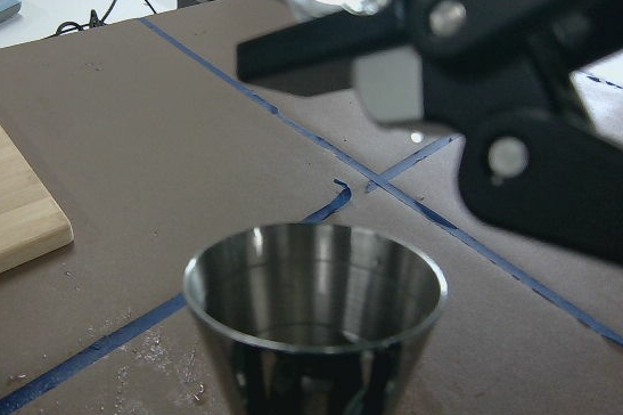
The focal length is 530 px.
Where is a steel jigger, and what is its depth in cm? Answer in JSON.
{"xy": [316, 315], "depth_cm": 19.7}
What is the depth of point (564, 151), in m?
0.064
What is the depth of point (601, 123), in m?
0.578
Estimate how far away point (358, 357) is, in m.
0.136
